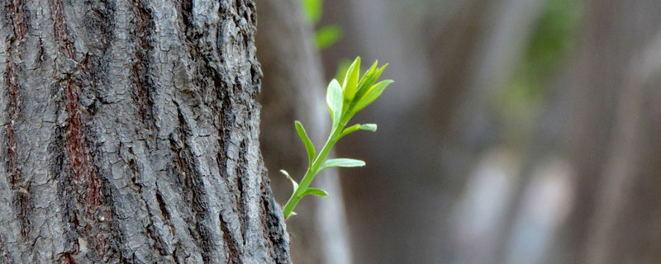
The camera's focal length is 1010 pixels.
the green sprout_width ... 36 millimetres
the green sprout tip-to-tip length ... 80 millimetres
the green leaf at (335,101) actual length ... 21 millimetres
